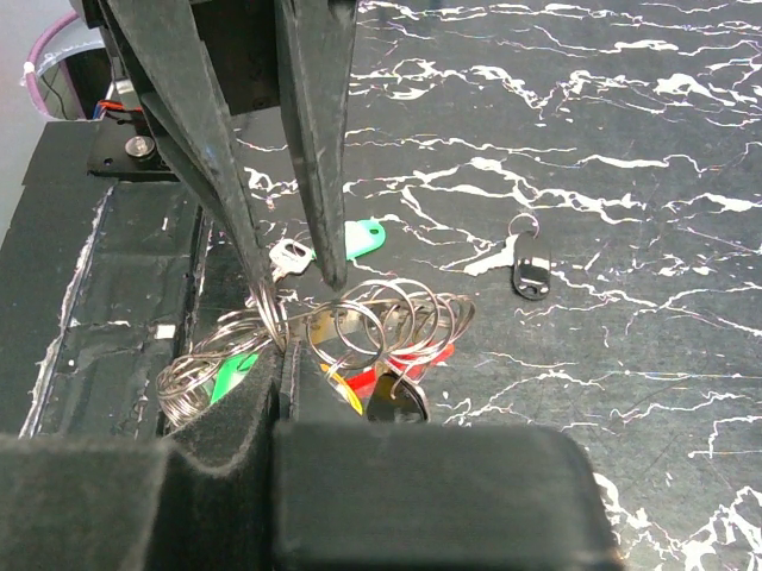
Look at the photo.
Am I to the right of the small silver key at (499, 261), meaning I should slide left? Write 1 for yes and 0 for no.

0

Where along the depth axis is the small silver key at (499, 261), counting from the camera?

Approximately 31.5 cm.

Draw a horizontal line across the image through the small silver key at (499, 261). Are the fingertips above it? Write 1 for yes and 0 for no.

0.

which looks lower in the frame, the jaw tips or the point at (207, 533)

The point at (207, 533).

